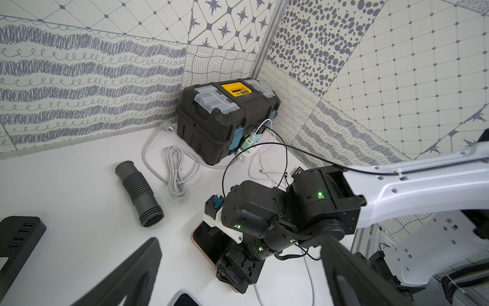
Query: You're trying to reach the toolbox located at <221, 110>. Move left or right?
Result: left
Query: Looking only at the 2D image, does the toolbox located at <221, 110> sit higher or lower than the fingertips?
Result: higher
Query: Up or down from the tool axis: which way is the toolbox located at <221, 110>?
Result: down
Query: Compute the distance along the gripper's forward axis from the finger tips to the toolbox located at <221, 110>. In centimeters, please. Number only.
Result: 42.3
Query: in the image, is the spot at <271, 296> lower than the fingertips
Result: yes
